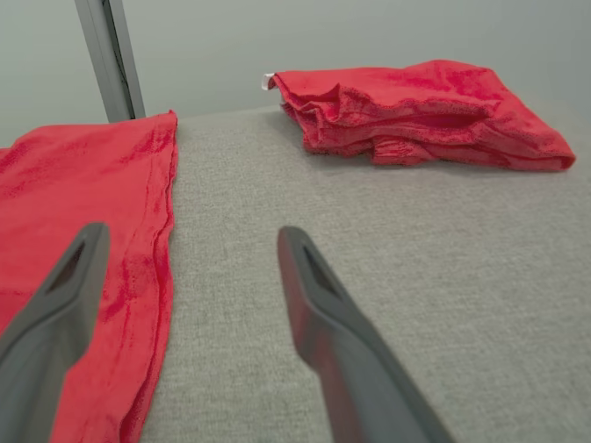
does the surface at [108, 85] exceed 30 cm in distance from the camera
Answer: yes
From where the camera stands, is the surface at [190, 296] or the surface at [102, 439] closer?
Answer: the surface at [102, 439]
So how far is the surface at [411, 302] from the surface at [108, 85]?
Answer: 58 cm
What depth would a depth sensor at the camera report for the surface at [64, 149]?
Answer: 29 cm
